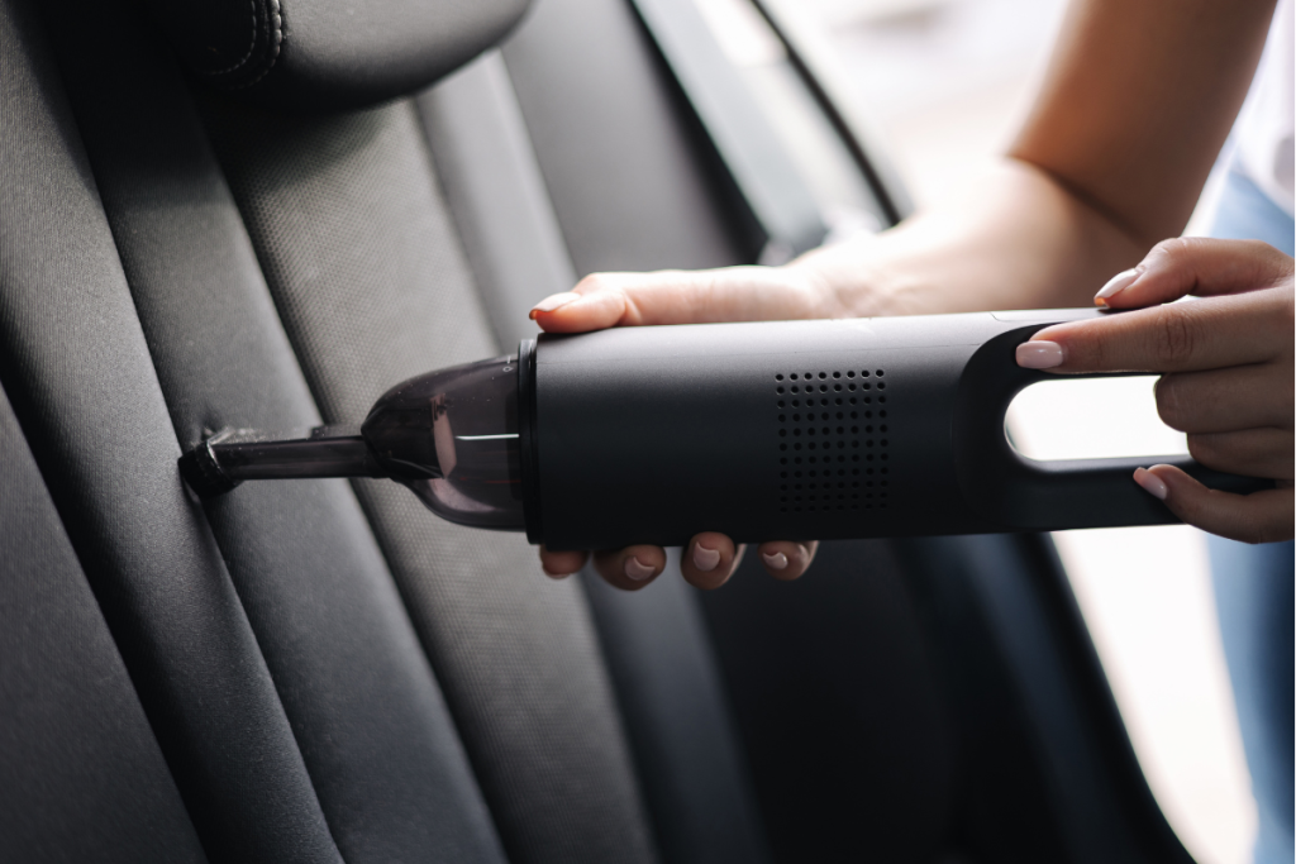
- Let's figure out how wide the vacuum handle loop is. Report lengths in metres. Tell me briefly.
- 0.051 meters wide.
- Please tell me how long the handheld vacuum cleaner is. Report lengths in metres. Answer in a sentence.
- It measures roughly 0.306 meters.
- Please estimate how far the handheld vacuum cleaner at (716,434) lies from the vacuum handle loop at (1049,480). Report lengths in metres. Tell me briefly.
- 0.105 meters or so.
